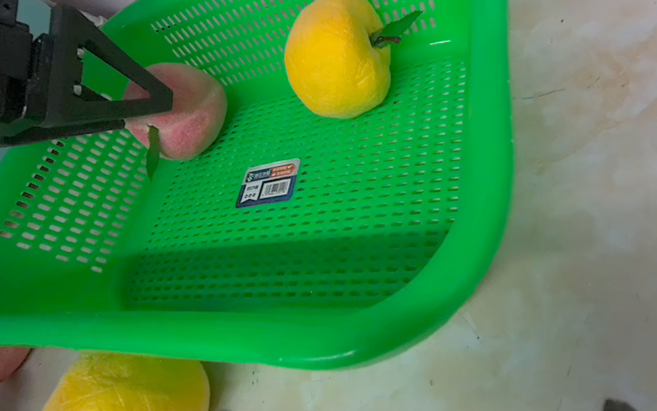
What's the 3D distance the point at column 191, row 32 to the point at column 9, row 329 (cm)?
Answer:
Roughly 24.0 cm.
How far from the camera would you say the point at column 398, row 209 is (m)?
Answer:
Its depth is about 0.263 m.
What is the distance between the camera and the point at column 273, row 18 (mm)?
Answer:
About 344 mm from the camera.
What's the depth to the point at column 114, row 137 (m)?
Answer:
Depth: 0.405 m.
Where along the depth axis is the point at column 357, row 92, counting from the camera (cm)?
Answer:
That's 28.8 cm.
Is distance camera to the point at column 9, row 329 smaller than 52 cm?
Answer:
yep
